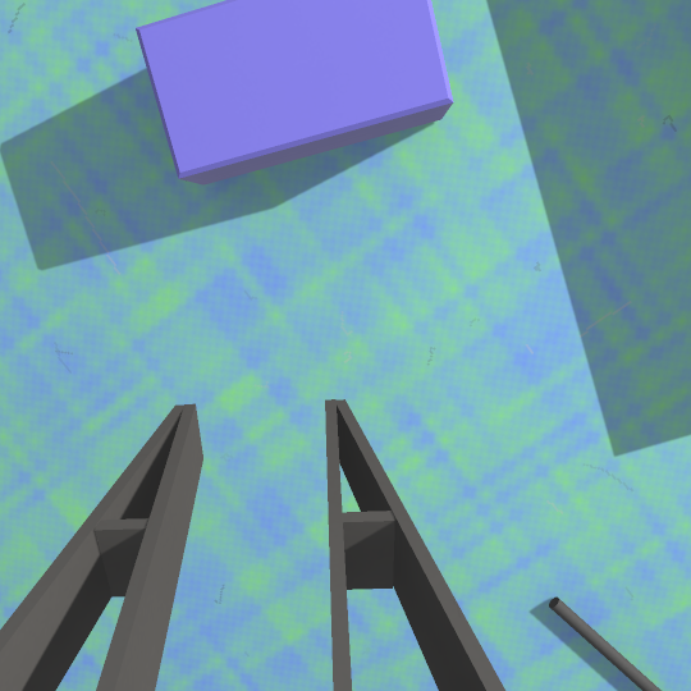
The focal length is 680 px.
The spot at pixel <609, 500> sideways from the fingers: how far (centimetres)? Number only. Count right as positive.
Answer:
+8.0
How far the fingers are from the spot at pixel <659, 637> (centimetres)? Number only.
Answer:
13.2
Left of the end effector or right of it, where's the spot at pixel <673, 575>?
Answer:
right
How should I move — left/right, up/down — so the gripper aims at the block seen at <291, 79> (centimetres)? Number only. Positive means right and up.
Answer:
[+0.4, +4.3]
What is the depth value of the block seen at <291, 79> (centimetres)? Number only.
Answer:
13.1
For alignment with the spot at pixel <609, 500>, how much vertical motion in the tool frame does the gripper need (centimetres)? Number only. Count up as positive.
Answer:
-5.2
